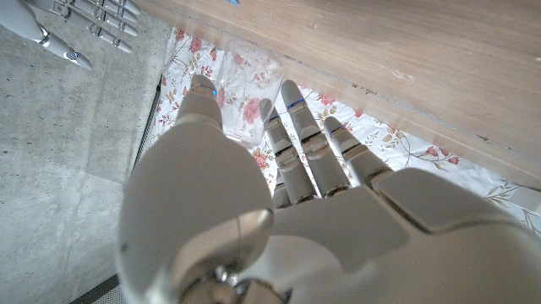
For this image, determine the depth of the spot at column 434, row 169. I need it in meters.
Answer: 0.527
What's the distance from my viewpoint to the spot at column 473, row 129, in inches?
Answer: 10.5
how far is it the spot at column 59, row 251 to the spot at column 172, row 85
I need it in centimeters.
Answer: 94.0
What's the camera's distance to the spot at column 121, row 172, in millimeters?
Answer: 1016
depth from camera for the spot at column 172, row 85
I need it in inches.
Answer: 33.3
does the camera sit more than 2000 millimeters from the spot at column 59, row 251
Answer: No
